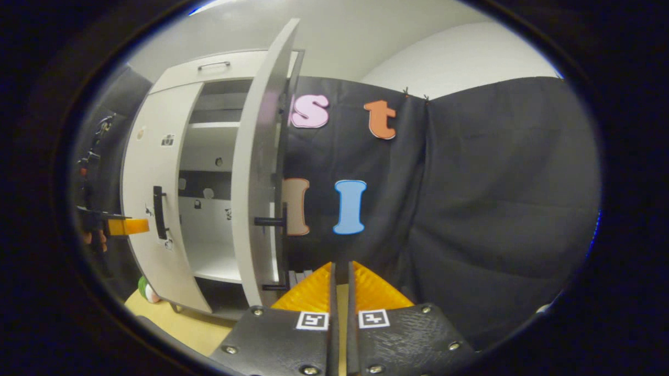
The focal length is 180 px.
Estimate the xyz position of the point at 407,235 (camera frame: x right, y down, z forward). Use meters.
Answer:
(0.424, 0.312, 0.921)

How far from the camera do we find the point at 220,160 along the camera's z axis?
1.672 feet

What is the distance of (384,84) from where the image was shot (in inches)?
54.04

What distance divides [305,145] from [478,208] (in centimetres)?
80.9

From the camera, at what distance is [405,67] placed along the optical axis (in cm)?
109.1

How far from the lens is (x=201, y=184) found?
493 millimetres

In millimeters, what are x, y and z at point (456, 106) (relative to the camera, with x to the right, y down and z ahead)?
(623, -480, 655)

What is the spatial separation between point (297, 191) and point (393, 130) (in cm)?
58.4

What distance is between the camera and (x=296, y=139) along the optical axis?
2.373 feet

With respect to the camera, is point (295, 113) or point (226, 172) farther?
point (295, 113)

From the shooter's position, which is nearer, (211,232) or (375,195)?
(211,232)

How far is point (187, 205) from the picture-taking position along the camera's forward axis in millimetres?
475

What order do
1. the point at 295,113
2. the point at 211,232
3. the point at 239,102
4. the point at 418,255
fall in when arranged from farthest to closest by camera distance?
the point at 418,255 > the point at 295,113 > the point at 211,232 > the point at 239,102

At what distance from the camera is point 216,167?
0.507 metres

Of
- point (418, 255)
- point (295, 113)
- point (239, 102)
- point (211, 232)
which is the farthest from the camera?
point (418, 255)

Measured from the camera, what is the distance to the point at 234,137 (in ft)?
1.295

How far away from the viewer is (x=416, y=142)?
84.2cm

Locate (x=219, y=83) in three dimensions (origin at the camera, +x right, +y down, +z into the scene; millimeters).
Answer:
(-283, -290, 286)

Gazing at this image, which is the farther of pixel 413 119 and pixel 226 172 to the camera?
pixel 413 119

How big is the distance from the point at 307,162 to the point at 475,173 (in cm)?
74.0

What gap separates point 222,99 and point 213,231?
20.03 inches

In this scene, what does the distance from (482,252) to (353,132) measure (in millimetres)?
843

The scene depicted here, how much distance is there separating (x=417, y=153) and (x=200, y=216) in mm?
1038
